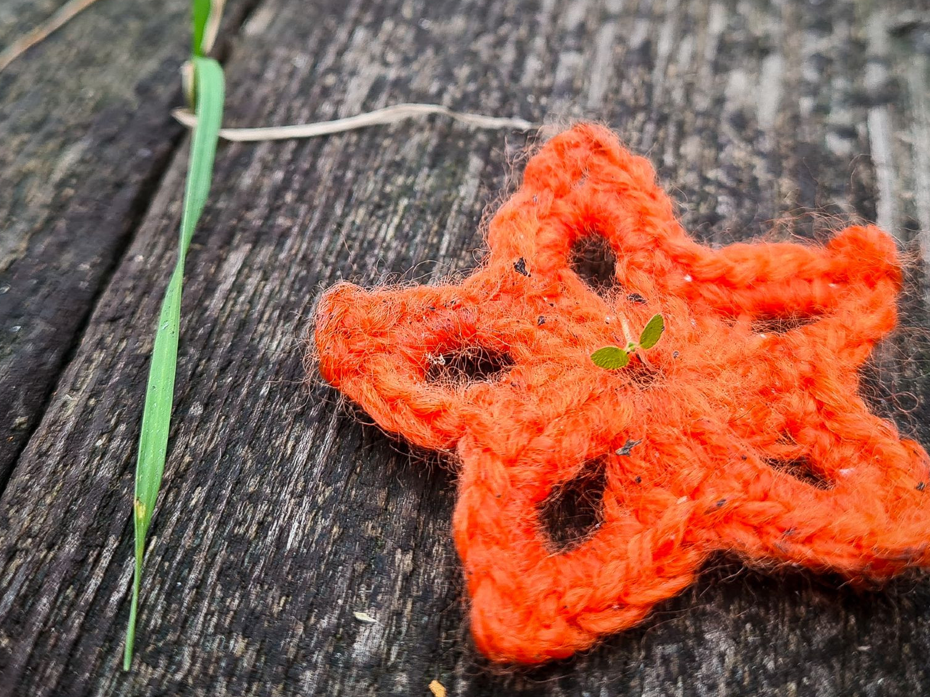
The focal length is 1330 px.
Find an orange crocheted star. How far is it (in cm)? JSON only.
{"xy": [652, 420], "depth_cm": 12.5}
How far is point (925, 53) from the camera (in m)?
0.159
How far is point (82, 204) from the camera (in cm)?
14.6
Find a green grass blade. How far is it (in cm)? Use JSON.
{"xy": [169, 331], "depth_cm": 12.9}
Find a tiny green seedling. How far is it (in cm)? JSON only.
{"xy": [629, 346], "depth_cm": 12.7}
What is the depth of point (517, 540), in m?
0.117
